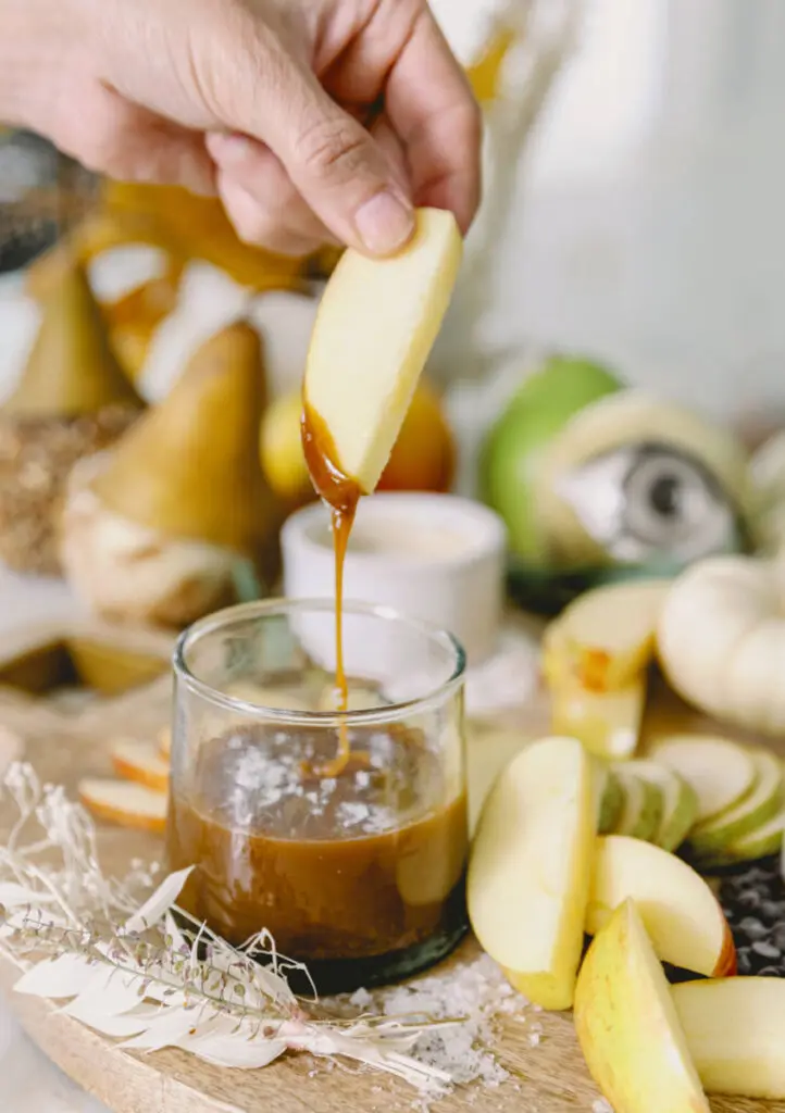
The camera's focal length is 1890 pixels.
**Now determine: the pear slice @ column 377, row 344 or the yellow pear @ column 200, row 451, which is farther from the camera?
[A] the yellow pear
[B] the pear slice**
A

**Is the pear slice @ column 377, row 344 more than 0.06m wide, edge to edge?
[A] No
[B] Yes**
A

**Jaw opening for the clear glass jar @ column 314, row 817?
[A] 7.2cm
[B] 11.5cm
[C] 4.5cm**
A

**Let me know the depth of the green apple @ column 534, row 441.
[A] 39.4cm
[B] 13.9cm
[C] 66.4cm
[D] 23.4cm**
C

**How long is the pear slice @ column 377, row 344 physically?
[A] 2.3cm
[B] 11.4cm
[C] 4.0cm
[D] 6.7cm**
D

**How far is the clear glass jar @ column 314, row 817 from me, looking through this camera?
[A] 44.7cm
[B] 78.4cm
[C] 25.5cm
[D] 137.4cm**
A

